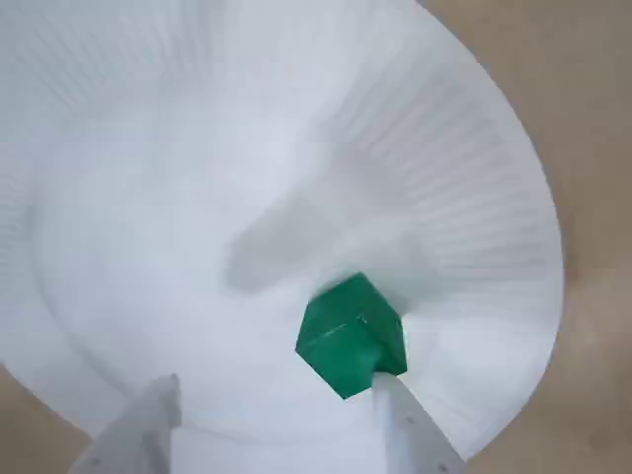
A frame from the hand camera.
The segment joining pixel 507,412 and the white paper plate at pixel 197,197 has a length of 10.8 centimetres.
Pixel 78,185 lies at roughly 13.6 centimetres from the camera.
The range from the camera to the white paper plate at pixel 197,197 is 13.6 centimetres.
Pixel 193,335 has a depth from the camera of 15.7 centimetres.
distance from pixel 494,198 to pixel 146,377 is roughly 12.6 centimetres
Going straight from pixel 472,360 to pixel 78,185 covers 12.4 centimetres.
